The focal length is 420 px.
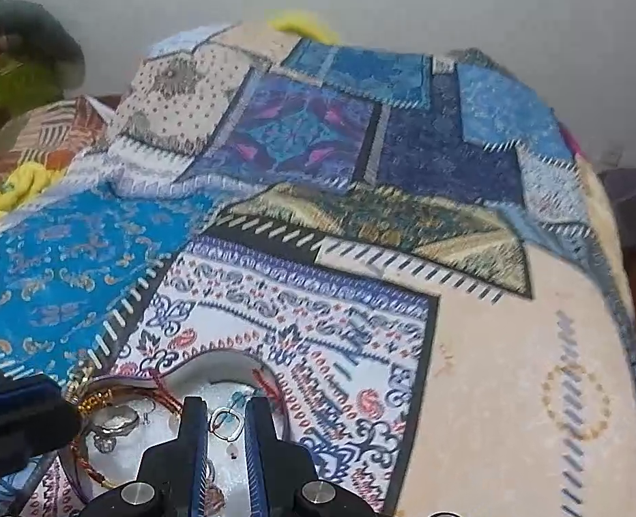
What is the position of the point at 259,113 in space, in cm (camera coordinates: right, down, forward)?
(-7.4, -20.6, 56.9)

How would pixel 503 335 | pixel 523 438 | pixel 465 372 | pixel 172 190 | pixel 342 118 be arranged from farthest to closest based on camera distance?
pixel 342 118 → pixel 172 190 → pixel 503 335 → pixel 465 372 → pixel 523 438

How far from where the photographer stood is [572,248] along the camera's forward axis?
417 mm

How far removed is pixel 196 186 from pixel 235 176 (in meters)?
0.05

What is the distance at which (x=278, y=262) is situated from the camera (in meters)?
0.28

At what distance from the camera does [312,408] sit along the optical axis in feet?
0.67

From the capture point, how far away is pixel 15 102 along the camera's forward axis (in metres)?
1.23

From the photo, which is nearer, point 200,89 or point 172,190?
point 172,190

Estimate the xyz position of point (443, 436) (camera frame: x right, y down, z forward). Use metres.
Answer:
(0.068, 0.088, 0.198)

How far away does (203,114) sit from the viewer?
556mm

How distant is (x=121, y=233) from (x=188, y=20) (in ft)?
4.39

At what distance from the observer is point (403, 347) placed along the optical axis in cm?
23.7

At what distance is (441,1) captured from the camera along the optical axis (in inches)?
45.01

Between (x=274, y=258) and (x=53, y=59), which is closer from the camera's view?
(x=274, y=258)

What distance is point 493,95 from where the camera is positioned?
614 mm

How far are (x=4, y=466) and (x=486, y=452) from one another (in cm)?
21.3

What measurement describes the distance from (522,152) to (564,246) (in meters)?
0.19

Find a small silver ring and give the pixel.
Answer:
(228, 425)
